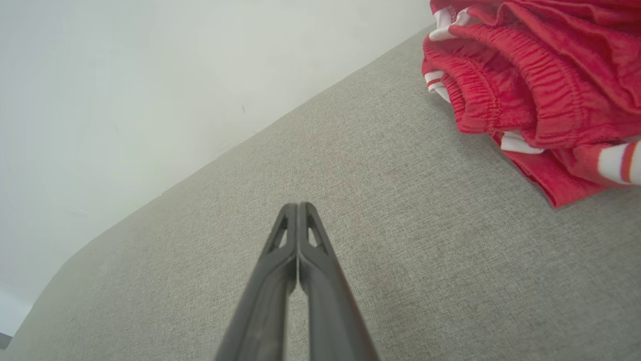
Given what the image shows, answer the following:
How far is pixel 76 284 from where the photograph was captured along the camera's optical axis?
1.305ft

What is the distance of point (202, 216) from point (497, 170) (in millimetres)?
294

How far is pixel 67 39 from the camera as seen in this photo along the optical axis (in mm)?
512

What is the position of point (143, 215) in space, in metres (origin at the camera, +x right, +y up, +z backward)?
(-0.295, -0.057, -0.449)

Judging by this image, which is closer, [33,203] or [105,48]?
[105,48]

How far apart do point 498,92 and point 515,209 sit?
66 millimetres

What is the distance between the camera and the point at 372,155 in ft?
0.82

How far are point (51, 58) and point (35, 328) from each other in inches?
19.58

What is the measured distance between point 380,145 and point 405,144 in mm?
22

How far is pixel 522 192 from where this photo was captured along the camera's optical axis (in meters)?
0.17

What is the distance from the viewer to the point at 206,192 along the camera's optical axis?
0.37 m

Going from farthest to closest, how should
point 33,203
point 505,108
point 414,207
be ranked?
point 33,203 → point 414,207 → point 505,108

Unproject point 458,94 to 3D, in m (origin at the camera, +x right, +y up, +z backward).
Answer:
(0.087, 0.054, -0.185)

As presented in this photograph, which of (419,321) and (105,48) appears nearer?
(419,321)

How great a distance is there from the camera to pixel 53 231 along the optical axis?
743mm

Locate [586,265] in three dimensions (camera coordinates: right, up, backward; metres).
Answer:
(0.125, -0.039, -0.128)

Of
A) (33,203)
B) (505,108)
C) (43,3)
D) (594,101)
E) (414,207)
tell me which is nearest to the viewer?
(594,101)

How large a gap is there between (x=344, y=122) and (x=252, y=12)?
359 mm

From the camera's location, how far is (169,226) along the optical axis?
1.165ft

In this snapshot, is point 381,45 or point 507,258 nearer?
point 507,258

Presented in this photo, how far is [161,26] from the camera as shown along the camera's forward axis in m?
0.52

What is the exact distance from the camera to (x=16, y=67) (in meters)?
0.52

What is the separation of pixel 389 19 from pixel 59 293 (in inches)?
29.92
